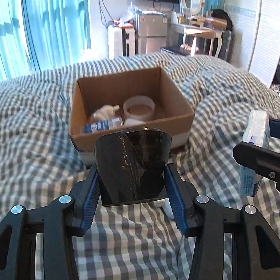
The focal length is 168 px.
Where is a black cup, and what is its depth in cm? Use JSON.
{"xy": [133, 166], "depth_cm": 9.8}
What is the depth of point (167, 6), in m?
2.00
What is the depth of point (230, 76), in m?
0.52
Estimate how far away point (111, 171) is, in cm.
9.5
